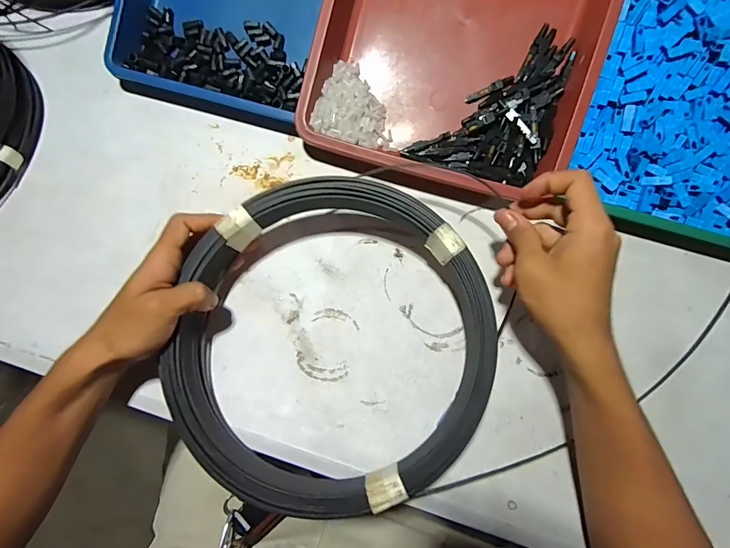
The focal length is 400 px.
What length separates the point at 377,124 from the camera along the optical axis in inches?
16.88

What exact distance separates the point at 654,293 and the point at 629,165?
13.0 centimetres

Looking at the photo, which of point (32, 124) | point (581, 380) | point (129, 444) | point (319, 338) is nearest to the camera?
point (581, 380)

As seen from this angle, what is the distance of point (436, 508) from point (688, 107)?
44.8 centimetres

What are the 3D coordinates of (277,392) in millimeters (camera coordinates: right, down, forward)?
(-77, 104, 348)

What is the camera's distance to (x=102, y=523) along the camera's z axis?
0.87 m

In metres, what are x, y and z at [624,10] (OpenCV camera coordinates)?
(0.253, -0.257, 0.387)

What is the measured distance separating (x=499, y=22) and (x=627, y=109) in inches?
6.31

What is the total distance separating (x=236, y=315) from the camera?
369 mm

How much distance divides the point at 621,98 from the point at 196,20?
462 millimetres

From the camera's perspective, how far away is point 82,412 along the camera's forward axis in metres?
0.29

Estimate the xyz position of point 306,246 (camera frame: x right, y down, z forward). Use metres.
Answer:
(-0.059, -0.028, 0.397)

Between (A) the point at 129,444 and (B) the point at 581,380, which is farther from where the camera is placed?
(A) the point at 129,444

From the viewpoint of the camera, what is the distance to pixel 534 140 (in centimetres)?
39.1

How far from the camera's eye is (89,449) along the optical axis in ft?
2.82

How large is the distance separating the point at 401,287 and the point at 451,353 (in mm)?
78

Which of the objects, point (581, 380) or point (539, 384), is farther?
point (539, 384)

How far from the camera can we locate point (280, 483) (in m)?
0.30

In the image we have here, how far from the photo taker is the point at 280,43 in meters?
0.44

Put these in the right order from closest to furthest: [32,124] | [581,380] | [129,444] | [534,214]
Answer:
[581,380] → [534,214] → [32,124] → [129,444]

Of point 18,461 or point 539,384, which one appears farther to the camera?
point 539,384

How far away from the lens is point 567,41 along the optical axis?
1.328 feet

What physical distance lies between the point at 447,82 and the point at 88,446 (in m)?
0.99
